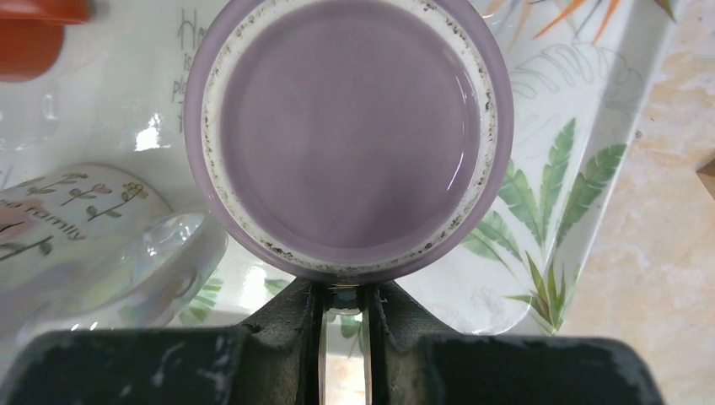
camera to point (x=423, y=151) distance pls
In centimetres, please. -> approximately 9.0 centimetres
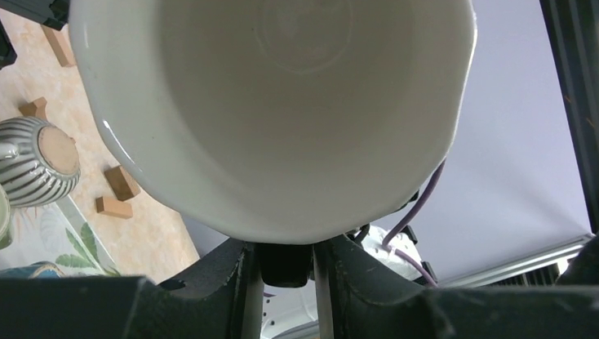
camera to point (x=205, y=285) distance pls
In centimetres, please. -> approximately 7.1 centimetres
